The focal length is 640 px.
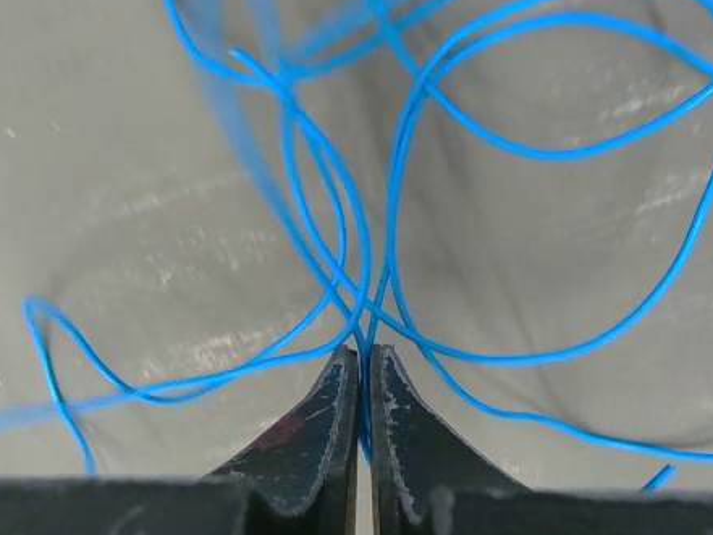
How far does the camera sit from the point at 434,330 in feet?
0.576

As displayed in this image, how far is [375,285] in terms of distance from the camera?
0.574 feet

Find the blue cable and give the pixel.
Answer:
[576, 146]

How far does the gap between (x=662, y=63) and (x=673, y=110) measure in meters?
0.011

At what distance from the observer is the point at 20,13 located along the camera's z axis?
17.1cm

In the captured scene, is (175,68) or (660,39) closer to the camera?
(660,39)

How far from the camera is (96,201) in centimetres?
18.5

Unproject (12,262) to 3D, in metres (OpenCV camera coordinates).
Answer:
(-0.106, -0.001, 0.198)

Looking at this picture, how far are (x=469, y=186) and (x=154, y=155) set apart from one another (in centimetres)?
8.6

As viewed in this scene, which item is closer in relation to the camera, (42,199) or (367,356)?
(367,356)

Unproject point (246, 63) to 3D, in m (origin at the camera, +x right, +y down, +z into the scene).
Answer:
(-0.028, -0.052, 0.163)

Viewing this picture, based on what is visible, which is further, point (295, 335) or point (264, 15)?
point (295, 335)

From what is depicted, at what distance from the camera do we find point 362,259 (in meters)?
0.173

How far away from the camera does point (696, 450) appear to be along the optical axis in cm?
17.1

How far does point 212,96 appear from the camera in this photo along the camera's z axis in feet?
0.549

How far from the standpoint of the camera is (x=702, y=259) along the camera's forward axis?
15.4 cm

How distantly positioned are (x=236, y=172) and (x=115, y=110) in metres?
0.037

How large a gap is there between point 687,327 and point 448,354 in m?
0.063
